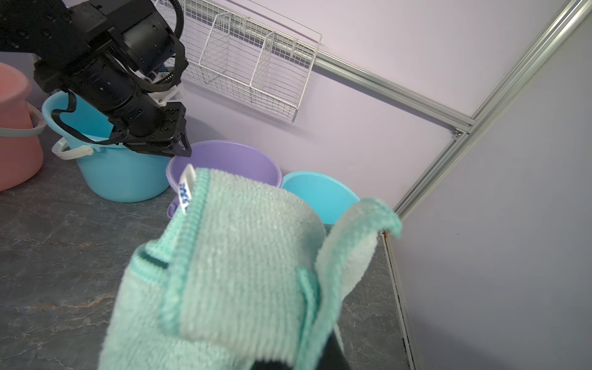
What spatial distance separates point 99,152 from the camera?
366mm

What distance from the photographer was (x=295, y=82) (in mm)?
568

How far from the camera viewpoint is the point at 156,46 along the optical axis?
24.3 centimetres

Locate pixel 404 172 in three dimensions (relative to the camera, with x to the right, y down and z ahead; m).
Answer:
(0.357, -0.026, 0.689)

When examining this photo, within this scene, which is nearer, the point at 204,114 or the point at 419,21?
the point at 419,21

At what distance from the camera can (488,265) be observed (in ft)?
1.467

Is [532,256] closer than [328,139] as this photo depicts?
Yes

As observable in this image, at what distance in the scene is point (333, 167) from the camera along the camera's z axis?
0.711 meters

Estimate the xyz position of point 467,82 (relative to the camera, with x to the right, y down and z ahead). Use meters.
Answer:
(0.439, -0.237, 0.533)

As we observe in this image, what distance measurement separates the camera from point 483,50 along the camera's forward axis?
0.493m

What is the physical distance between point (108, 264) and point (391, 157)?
0.751 meters

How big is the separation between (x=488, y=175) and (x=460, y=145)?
0.117 m

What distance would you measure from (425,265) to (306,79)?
0.578 meters

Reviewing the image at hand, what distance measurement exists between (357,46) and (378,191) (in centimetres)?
43.4

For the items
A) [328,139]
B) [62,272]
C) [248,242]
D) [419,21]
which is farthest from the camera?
[328,139]

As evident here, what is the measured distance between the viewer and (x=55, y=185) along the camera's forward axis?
0.476m

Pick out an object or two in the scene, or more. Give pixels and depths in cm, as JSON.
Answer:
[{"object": "cloth", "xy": [241, 256], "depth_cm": 6.8}]

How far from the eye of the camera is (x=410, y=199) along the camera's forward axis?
0.711 meters
